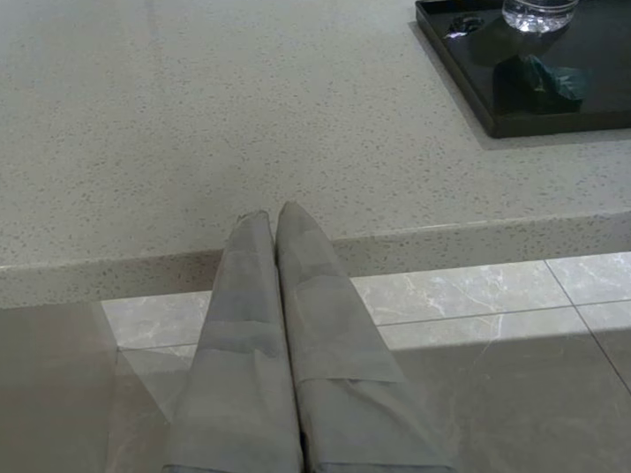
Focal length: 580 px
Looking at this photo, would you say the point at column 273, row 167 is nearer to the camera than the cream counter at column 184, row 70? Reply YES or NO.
YES
